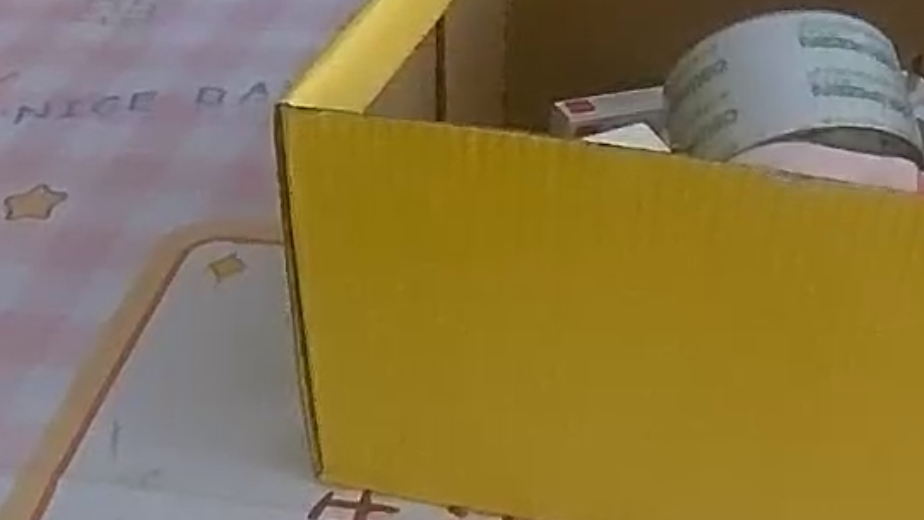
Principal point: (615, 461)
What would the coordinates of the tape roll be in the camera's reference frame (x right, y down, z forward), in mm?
(79, -105, 379)
